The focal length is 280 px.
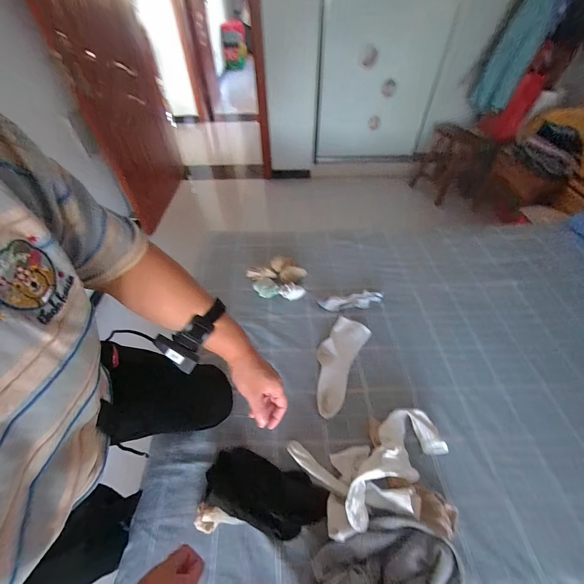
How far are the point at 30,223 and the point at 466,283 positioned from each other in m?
1.135

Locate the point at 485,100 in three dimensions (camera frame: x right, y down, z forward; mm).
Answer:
(1419, -1405, 2023)

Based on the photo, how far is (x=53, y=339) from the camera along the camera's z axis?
0.210m

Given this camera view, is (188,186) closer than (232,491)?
No

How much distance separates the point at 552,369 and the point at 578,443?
0.205m

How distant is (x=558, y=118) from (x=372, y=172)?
116.0 cm

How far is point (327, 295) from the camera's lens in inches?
35.45

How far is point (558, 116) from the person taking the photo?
157.8cm

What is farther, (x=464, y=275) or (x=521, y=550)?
(x=464, y=275)

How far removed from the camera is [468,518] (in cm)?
55.8

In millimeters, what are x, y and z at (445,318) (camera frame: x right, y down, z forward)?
(503, 86, 901)

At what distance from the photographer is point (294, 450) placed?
595mm

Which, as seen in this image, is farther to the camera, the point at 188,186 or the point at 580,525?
the point at 188,186

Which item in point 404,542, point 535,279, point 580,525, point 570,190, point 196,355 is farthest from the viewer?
point 570,190

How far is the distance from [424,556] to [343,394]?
31.6cm

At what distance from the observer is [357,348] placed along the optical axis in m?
0.784

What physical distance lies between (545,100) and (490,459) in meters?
2.248

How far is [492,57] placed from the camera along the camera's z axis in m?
1.799

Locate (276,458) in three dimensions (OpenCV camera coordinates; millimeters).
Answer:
(-36, 375, 621)

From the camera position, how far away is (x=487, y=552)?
1.723 feet

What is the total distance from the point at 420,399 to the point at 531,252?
32.06 inches

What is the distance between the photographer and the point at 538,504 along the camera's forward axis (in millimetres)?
574

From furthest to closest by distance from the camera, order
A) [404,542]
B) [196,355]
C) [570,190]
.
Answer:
[570,190] → [404,542] → [196,355]
